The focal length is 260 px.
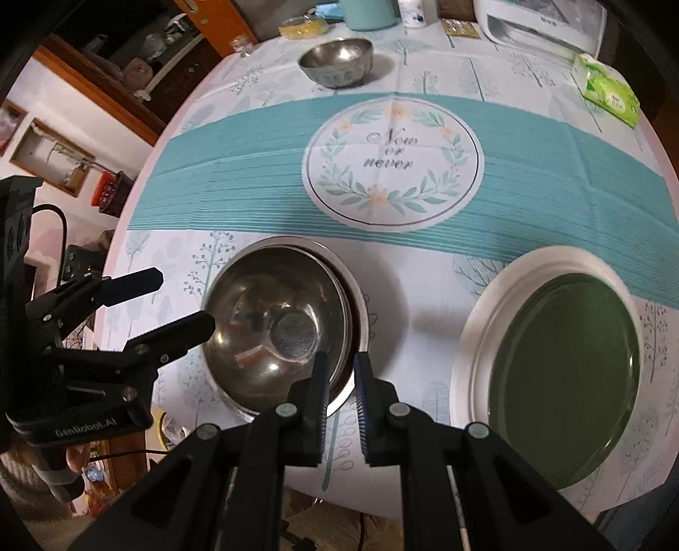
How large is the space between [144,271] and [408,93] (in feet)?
1.182

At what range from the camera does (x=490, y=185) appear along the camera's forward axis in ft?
0.691

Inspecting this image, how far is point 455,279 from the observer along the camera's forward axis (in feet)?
0.673

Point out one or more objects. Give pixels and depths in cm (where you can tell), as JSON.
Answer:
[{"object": "green plate", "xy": [565, 382]}, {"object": "white plate", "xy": [475, 331], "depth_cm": 17.6}]

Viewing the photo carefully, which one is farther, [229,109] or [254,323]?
[229,109]

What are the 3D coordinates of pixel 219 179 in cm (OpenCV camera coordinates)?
(-17.1, -15.9, 31.5)

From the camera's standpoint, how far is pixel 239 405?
6.05 inches

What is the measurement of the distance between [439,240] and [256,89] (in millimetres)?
440

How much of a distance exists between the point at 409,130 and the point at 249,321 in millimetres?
262

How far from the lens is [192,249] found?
0.300 m

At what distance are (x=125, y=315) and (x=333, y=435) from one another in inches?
15.31

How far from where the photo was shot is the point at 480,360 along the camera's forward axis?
0.566 ft

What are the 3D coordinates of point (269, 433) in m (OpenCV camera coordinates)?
(-0.021, 0.042, 0.066)

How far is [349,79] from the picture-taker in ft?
0.873

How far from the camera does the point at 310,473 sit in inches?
7.96

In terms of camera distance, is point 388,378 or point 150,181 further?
point 150,181

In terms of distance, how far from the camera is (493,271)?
0.645 feet

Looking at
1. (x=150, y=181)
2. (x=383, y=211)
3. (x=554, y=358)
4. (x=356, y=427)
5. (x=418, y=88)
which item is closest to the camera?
(x=554, y=358)
